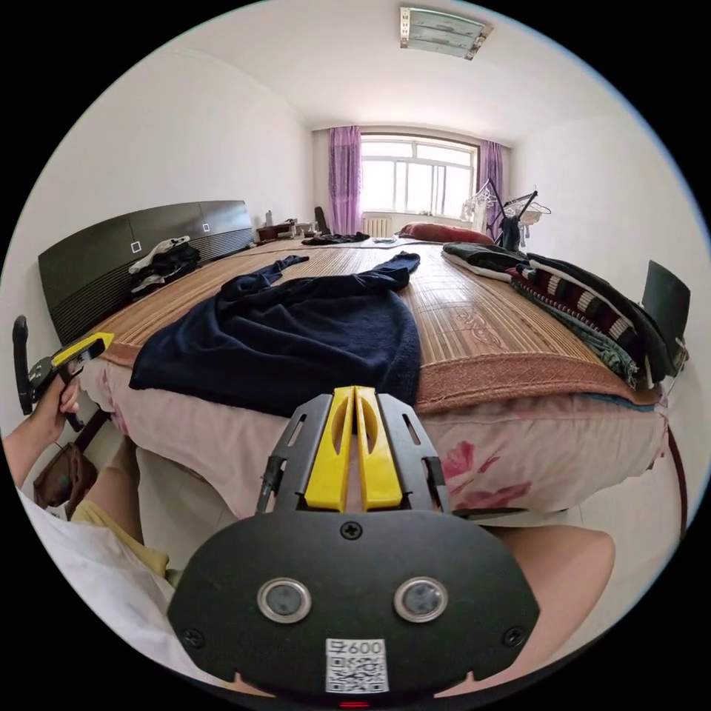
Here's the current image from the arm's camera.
**The surface at x=382, y=205 is how far from the camera? No need to be exact.**
About 148 in.

**distance camera the surface at x=482, y=471
No need to be exact.**
About 7 in.

**How far into the scene is the surface at x=384, y=208, counting from the camera? No need to be exact.**
About 149 in.

**How far is the surface at x=496, y=386 from where the picture was taken? No need to be exact.**
About 7 in.

**which one closer to camera, the surface at x=455, y=214 or the surface at x=330, y=470?**
The surface at x=330, y=470.

**The surface at x=370, y=273 closer than 40 in to the lens? Return a boolean.**
True

